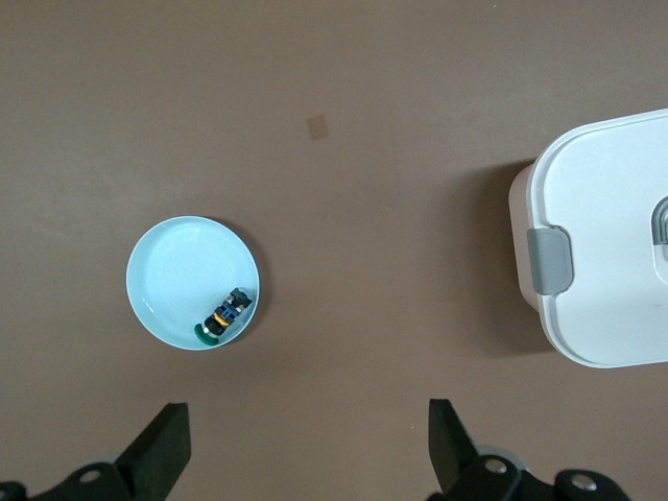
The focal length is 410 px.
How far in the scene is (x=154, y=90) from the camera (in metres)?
0.533

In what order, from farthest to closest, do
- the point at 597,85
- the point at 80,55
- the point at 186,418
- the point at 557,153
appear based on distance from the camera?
the point at 80,55, the point at 597,85, the point at 557,153, the point at 186,418

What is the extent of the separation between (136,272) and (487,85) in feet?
1.730

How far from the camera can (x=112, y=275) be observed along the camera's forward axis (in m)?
0.568

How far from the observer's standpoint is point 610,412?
1.799 ft

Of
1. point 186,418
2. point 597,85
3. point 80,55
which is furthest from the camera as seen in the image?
point 80,55

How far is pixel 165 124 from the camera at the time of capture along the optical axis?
538mm

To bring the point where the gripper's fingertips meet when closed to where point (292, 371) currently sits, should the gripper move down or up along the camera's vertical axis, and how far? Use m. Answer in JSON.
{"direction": "down", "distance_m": 0.101}

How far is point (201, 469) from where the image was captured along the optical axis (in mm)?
596

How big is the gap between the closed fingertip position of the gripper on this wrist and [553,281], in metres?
0.305

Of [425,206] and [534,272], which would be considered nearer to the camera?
[534,272]

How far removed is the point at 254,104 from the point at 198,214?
0.538 feet

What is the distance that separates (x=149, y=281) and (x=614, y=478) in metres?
0.704

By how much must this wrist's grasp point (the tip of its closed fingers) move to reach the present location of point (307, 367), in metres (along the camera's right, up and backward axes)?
(-0.032, -0.096, -0.403)

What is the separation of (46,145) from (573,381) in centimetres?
79.1

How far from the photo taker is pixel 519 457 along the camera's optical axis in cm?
56.4

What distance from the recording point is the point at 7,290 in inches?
22.82

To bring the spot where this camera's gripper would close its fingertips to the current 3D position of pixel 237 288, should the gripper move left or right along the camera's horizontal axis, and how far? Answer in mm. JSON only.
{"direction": "left", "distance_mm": 125}

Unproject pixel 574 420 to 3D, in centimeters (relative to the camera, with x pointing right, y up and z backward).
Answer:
(32.7, -22.8, -55.3)

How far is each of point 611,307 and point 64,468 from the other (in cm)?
76.3

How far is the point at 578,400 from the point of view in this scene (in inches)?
21.61

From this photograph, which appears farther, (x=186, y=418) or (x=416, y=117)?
(x=416, y=117)

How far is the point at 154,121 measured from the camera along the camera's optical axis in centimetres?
53.8

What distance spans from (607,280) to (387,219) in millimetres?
256

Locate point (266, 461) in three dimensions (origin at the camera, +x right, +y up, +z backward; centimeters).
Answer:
(-10.3, -30.3, -58.8)

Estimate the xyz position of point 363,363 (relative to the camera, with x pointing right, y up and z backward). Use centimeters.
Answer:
(3.7, -15.1, -56.1)
